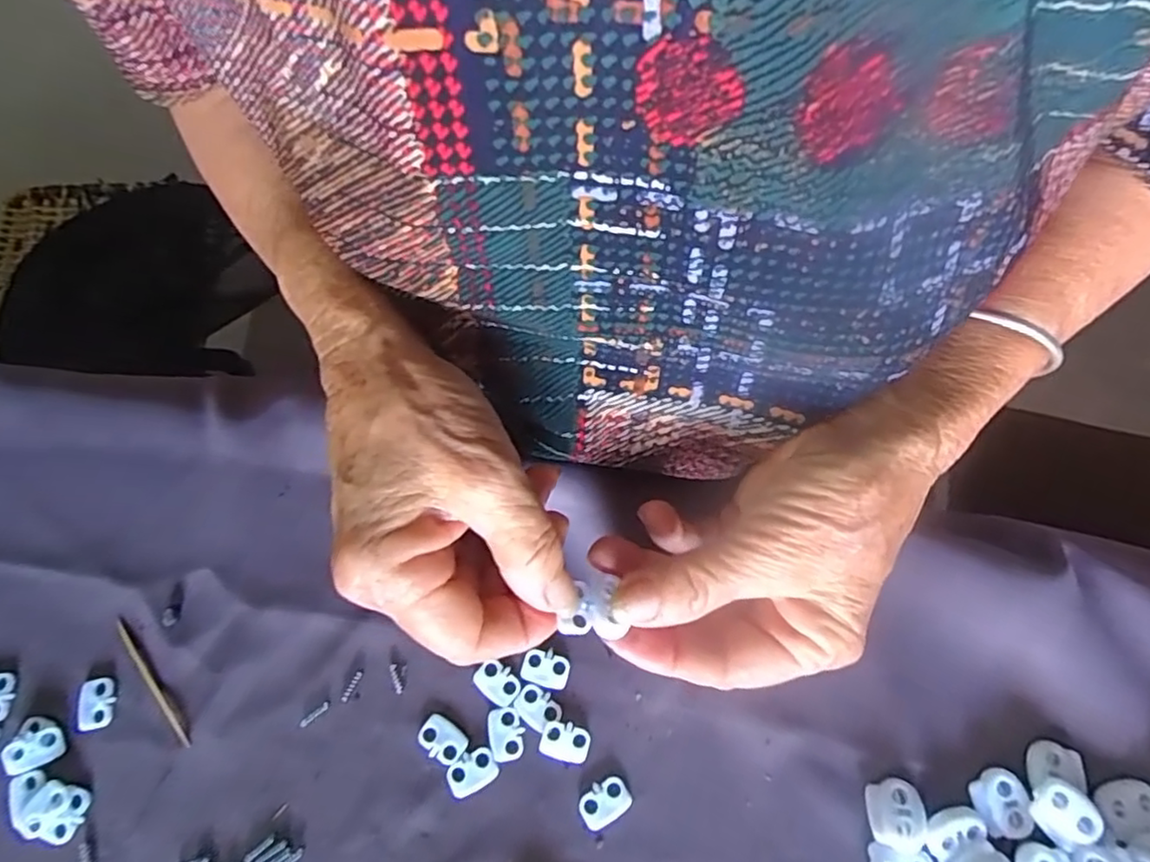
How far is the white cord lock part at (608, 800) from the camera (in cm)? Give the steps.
Edge pixels: (581, 818), (628, 788)
True size ≈ 2.1 cm
Apparent size = √((628 - 581)² + (818 - 788)²) = 56 px
Focal length ≈ 640 px
Depth = focal length · true size / apparent size = 640 · 2.1 / 56 = 24.0 cm
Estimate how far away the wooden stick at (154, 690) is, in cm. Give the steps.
Edge pixels: (117, 620), (190, 745)
True size ≈ 5.8 cm
Apparent size = √((190 - 117)² + (745 - 620)²) = 145 px
Depth = focal length · true size / apparent size = 640 · 5.8 / 145 = 25.6 cm
